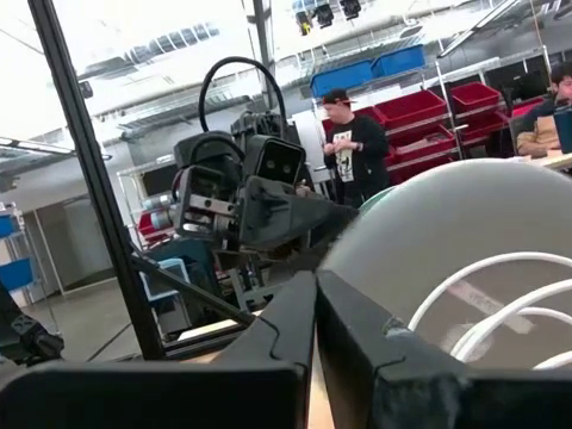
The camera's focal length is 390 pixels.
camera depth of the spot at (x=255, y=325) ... 0.07 m
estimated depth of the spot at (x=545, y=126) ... 2.47 m
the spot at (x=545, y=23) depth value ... 4.44 m
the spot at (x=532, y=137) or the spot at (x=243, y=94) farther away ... The spot at (x=243, y=94)
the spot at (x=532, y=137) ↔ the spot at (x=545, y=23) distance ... 2.85 m
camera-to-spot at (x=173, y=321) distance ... 2.60 m
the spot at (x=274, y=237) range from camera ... 0.30 m
